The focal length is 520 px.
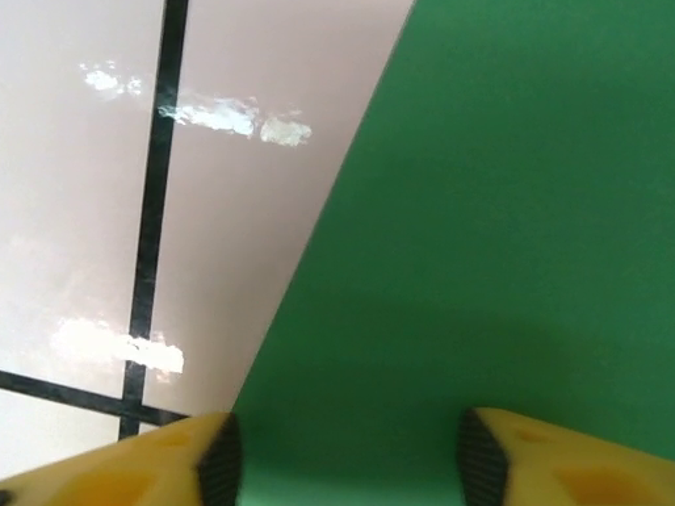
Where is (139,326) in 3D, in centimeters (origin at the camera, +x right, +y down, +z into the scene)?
(-3.6, 1.3, 9.5)

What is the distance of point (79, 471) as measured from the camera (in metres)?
0.070

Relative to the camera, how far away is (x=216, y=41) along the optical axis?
0.082 metres

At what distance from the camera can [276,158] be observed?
85 millimetres

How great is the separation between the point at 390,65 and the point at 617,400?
0.226 ft

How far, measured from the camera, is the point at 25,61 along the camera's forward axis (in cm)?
8.5

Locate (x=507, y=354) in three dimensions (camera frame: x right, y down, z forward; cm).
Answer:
(2.9, 1.7, 9.0)

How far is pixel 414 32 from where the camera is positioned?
0.258 ft

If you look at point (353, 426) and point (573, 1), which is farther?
point (353, 426)

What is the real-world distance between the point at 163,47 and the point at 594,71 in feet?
0.221

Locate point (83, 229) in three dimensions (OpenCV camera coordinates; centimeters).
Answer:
(-4.5, -0.4, 9.2)

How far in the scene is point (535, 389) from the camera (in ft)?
0.298

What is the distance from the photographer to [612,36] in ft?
0.250

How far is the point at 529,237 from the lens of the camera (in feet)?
0.278

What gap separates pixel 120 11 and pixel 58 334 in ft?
0.193

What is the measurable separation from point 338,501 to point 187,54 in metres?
0.085

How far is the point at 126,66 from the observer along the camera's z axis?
0.084 m
